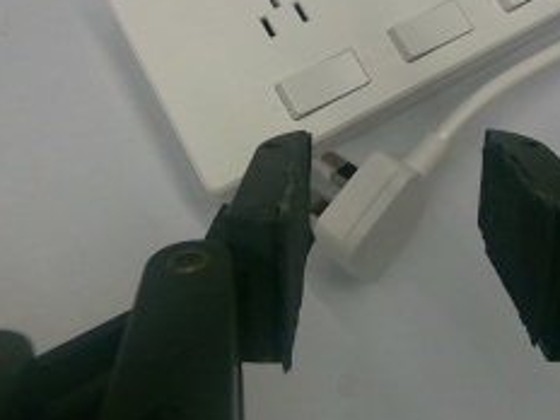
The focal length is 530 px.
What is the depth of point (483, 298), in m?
0.18
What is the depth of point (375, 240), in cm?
15.9
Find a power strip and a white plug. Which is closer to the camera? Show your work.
Power strip: at (312, 15), depth ≈ 17.9 cm
White plug: at (370, 218), depth ≈ 15.3 cm
Comparison: 15.3 < 17.9
Answer: white plug
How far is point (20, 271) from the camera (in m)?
0.17
